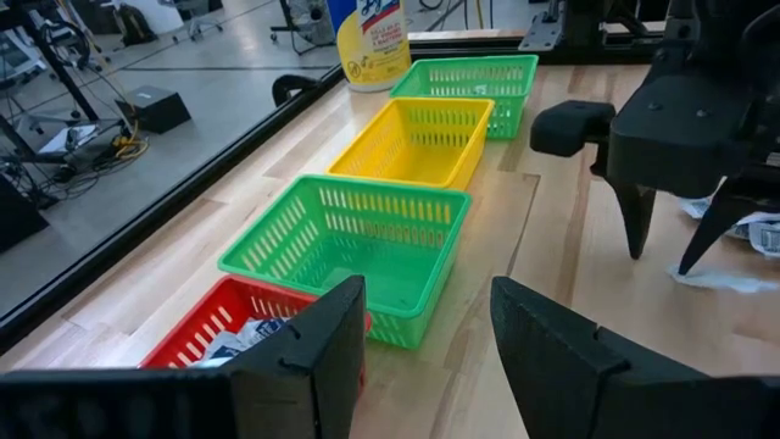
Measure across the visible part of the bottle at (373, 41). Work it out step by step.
Actual size ≈ 10.3 cm
Endpoints: (338, 47), (407, 37)
Size in pixels = √((407 − 338)² + (47 − 37)²) = 70 px
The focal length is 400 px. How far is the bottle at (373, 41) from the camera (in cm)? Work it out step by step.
Depth = focal length × actual size ÷ size in pixels = 400 × 10.3 ÷ 70 = 58.9 cm
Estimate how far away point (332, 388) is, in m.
0.072
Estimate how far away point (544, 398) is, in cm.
7.6
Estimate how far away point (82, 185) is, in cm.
246.2
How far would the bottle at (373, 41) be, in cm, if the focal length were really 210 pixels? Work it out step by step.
Depth = focal length × actual size ÷ size in pixels = 210 × 10.3 ÷ 70 = 30.9 cm
